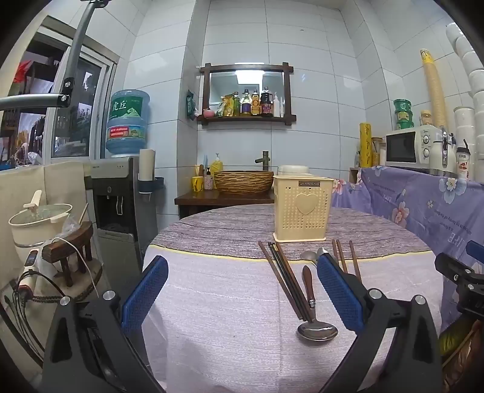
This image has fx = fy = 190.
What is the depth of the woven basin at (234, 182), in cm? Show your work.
Actual size ≈ 12.8 cm
Edges: (243, 170), (243, 193)
Apparent size = 193 − 170 = 23 px
Depth = focal length × actual size / apparent size = 190 × 12.8 / 23 = 105.7 cm
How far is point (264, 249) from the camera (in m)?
0.393
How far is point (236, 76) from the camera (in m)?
1.309
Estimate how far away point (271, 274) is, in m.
0.303
